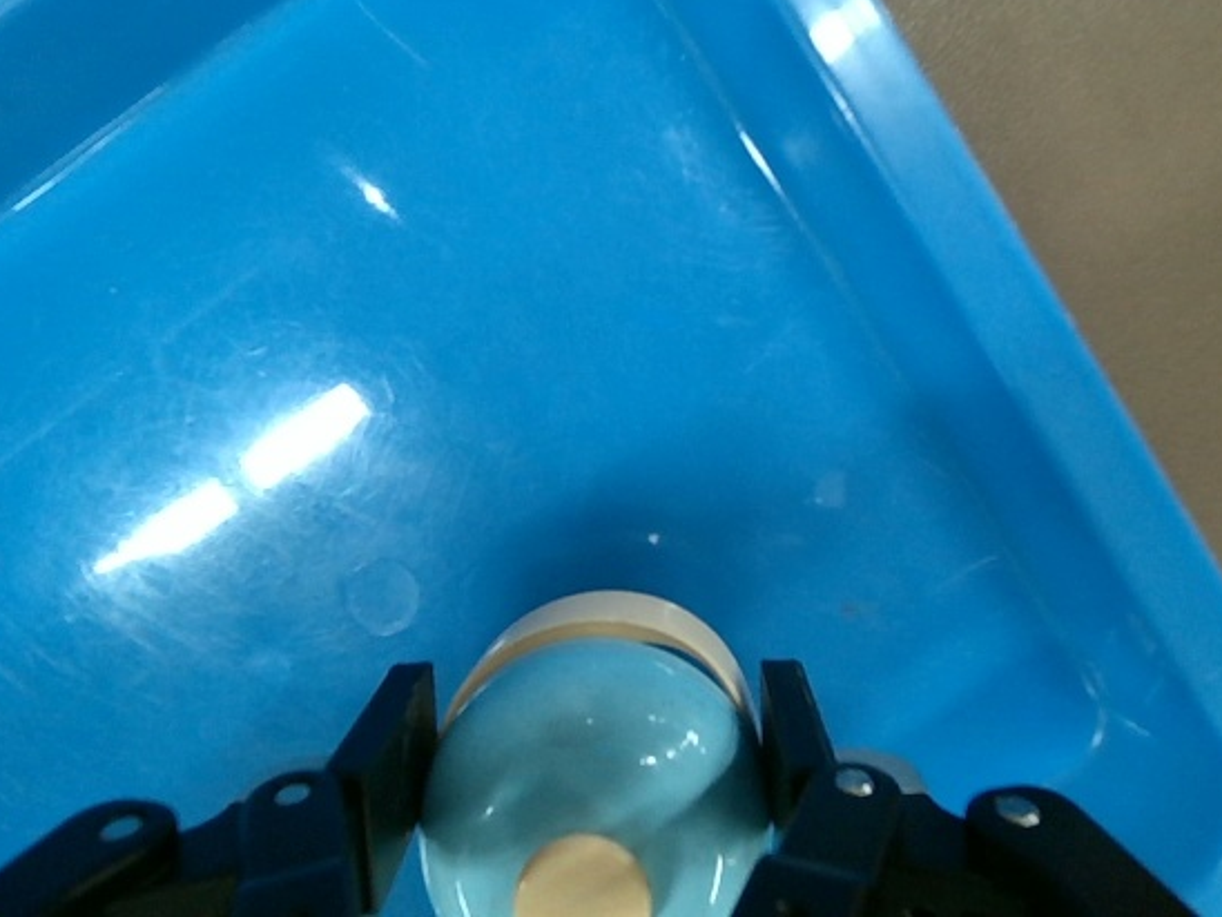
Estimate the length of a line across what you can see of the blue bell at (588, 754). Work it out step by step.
Real size ≈ 5.1 cm
Edge pixels: (438, 754), (759, 754)
Size in the image = 759 - 438 = 321 px
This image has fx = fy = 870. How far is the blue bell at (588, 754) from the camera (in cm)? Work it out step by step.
Distance from the camera = focal length · real size / size in the image = 870 · 5.1 / 321 = 13.8 cm
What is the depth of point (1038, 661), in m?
0.176
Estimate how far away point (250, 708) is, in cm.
18.5
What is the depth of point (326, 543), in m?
0.180
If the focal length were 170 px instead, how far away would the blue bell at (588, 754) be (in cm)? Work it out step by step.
Distance from the camera = focal length · real size / size in the image = 170 · 5.1 / 321 = 2.7 cm
